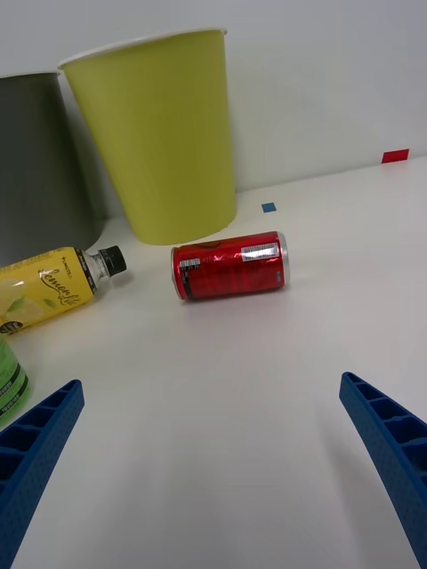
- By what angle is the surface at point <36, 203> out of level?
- approximately 83 degrees
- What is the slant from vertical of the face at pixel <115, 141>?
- approximately 8 degrees
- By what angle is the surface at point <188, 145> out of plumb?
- approximately 8 degrees
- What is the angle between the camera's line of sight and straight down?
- approximately 59 degrees
